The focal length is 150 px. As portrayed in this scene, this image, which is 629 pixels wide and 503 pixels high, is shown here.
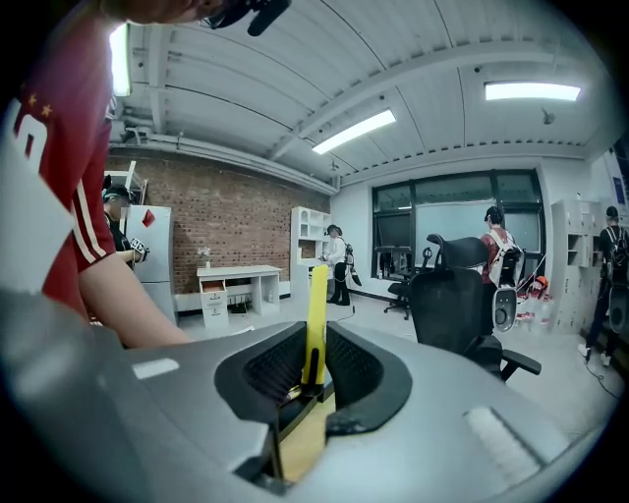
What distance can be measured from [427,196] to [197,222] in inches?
164.26

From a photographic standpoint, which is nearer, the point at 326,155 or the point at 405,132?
the point at 405,132

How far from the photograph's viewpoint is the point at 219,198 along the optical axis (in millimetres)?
2100

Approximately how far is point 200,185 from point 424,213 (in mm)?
4047

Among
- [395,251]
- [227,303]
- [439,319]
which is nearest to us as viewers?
[439,319]

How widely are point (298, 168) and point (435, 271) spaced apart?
335.5 centimetres

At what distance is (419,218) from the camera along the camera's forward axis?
103.77 inches

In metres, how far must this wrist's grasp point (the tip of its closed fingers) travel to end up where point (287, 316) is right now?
2.375

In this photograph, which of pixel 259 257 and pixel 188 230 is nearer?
pixel 188 230

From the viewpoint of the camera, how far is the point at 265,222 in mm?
2714

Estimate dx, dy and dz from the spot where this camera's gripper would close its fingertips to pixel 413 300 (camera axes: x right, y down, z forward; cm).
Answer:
(36.3, 13.6, 37.0)

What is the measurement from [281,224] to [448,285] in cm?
284.6

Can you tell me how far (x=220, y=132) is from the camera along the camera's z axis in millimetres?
1712

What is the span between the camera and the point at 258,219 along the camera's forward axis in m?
2.610

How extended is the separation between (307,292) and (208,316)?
5.414 feet

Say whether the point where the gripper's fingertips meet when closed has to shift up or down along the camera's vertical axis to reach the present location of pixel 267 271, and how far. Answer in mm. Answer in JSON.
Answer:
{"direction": "down", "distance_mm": 286}

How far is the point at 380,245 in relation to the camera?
10.762 feet

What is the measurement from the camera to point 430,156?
6.662 ft

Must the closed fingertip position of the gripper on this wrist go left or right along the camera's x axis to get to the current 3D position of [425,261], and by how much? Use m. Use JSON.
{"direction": "right", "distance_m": 1.708}

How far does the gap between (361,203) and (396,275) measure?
70.92 inches

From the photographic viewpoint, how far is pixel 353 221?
3407 mm

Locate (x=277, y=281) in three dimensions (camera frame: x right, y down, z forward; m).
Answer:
(-0.644, 0.528, 2.336)

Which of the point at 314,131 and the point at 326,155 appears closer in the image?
the point at 314,131

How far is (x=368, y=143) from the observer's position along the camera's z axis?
2.136m

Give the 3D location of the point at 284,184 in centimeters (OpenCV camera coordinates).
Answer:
(-68.9, -137.4, 293.9)

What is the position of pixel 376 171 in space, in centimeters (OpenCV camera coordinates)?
(128.2, -167.1, 284.1)

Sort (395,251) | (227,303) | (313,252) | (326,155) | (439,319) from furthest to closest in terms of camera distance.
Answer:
(313,252), (395,251), (326,155), (227,303), (439,319)
